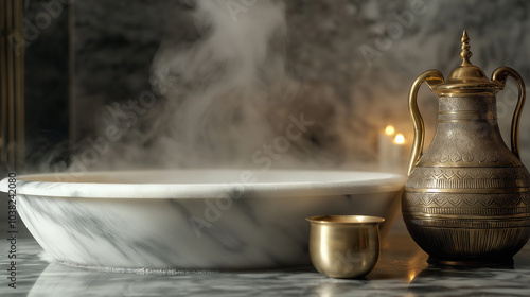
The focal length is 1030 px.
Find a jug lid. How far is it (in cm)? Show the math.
Location: (466, 76)
Endpoints: (464, 30), (467, 93)
Span in pixels = sqrt((467 - 464)^2 + (93 - 30)^2) = 63 px
Physical span: about 7.7 cm
Distance = focal length * physical span / span in pixels = 1030 * 7.7 / 63 = 125.9 cm
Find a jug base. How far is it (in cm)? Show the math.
Location: (473, 262)
Endpoints: (427, 262), (512, 263)
Span in pixels = sqrt((512 - 427)^2 + (263 - 262)^2) = 85 px
Physical span: about 10.1 cm
Distance = focal length * physical span / span in pixels = 1030 * 10.1 / 85 = 122.4 cm
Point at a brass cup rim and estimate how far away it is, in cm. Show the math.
Location: (346, 220)
Endpoints: (305, 220), (384, 220)
Span in pixels = 384 - 305 = 79 px
Physical span: about 8.9 cm
Distance = focal length * physical span / span in pixels = 1030 * 8.9 / 79 = 116.0 cm
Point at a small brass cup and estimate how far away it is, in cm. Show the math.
Location: (345, 244)
Endpoints: (310, 245), (378, 243)
Span in pixels = sqrt((378 - 310)^2 + (245 - 243)^2) = 68 px
Physical span: about 7.5 cm
Distance = focal length * physical span / span in pixels = 1030 * 7.5 / 68 = 113.6 cm
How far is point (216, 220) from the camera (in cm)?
112.3
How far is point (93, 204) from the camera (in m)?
1.137
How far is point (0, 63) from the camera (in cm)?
162.2
